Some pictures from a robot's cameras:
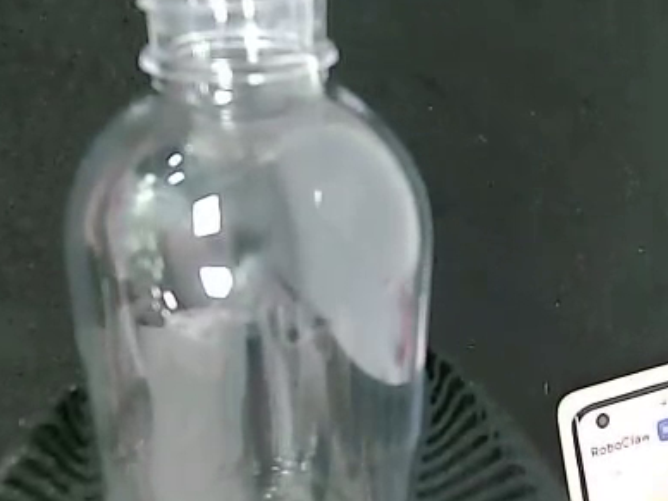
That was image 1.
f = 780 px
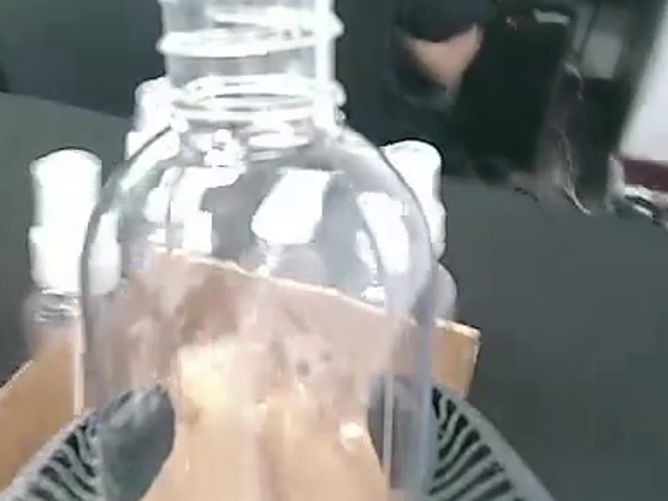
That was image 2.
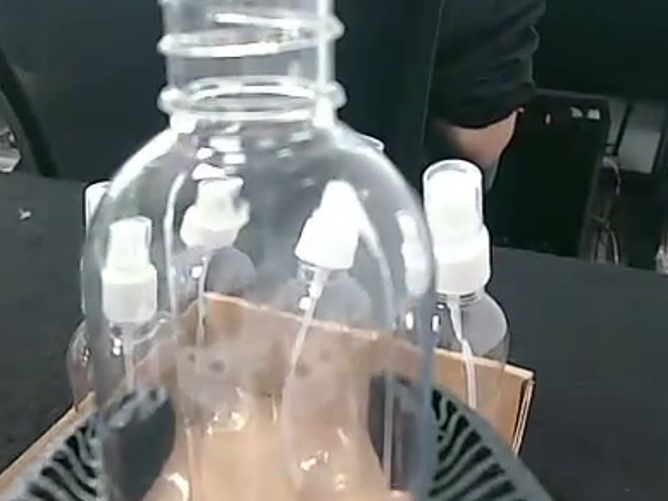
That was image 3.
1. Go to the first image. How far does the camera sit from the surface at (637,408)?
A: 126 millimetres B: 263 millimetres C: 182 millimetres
B: 263 millimetres
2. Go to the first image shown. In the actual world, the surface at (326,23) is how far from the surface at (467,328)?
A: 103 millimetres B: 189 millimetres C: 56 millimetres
A: 103 millimetres
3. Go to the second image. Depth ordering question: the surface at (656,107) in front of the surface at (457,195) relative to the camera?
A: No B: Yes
A: No
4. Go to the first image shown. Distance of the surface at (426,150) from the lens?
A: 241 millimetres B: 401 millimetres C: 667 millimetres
A: 241 millimetres
